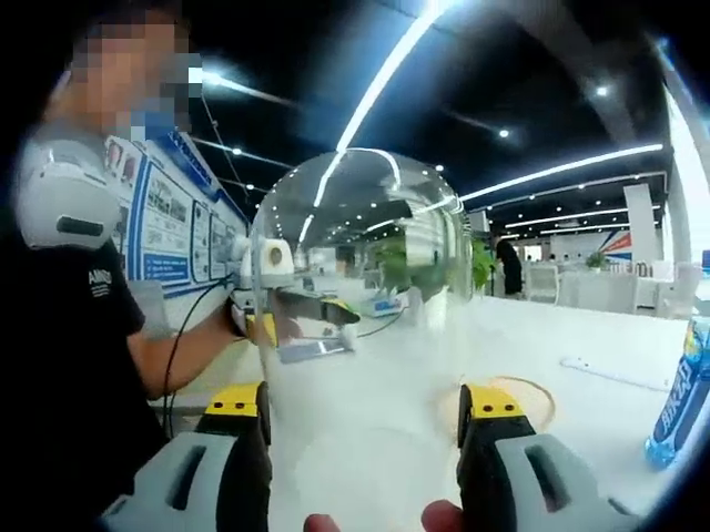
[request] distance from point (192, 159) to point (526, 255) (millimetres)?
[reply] Approx. 6745 mm.
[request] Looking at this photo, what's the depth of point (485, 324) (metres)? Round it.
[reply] Approx. 0.68 m.
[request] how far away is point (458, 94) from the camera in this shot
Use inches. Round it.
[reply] Approx. 77 in.
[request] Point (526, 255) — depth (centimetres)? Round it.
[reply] Approx. 471 cm.
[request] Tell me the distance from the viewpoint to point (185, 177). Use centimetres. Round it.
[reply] Approx. 205 cm.
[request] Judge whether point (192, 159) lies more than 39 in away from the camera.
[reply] Yes.
